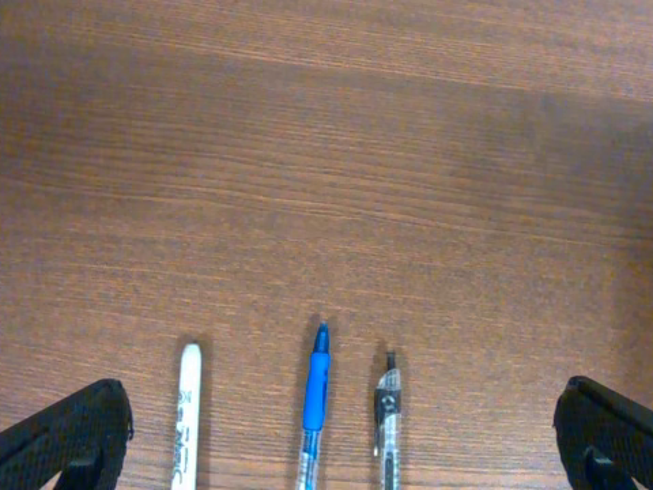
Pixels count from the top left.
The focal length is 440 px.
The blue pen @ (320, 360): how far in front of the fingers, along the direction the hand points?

I'd say 122 millimeters.

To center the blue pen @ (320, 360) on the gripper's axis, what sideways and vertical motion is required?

The sideways and vertical offset from the gripper's axis to the blue pen @ (320, 360) is 16 millimeters to the left and 92 millimeters down.

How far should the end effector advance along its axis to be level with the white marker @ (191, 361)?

Approx. 120 millimeters.

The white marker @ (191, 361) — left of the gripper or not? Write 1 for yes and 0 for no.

1

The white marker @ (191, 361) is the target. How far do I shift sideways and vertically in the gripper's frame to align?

The gripper should go 88 millimeters to the left and 93 millimeters down.

